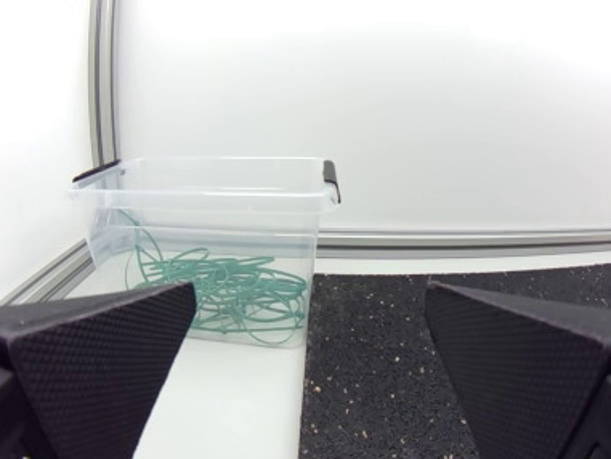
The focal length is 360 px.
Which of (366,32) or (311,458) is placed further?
(366,32)

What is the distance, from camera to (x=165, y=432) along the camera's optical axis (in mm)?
258

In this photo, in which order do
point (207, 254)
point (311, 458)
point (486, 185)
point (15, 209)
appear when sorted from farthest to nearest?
point (486, 185) > point (15, 209) > point (207, 254) > point (311, 458)

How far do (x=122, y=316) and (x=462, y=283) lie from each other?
489 mm

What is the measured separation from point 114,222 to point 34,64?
0.973ft

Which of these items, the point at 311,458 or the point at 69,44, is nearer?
the point at 311,458

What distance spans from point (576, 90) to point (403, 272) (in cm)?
49.0

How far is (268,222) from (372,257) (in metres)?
0.323

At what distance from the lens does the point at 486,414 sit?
0.072 m

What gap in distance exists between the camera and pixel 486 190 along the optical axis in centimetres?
59.7

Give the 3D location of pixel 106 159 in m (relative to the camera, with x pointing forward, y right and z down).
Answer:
(0.564, -0.351, -0.116)

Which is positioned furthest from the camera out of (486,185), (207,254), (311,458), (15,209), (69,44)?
(486,185)

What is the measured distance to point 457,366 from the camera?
0.087 meters

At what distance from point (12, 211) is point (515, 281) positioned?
718 millimetres

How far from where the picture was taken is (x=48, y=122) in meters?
0.428

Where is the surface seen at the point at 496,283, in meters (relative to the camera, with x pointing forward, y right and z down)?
(0.474, 0.276, 0.083)

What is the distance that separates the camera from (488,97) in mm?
538

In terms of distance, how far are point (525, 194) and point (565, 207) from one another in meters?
0.113

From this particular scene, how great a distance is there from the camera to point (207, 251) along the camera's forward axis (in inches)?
13.05

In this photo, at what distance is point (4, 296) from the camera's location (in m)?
0.350

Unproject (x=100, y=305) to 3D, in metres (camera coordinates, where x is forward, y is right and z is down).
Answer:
(0.066, -0.043, 0.017)

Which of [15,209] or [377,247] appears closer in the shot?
[15,209]

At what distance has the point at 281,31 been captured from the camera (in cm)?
52.1
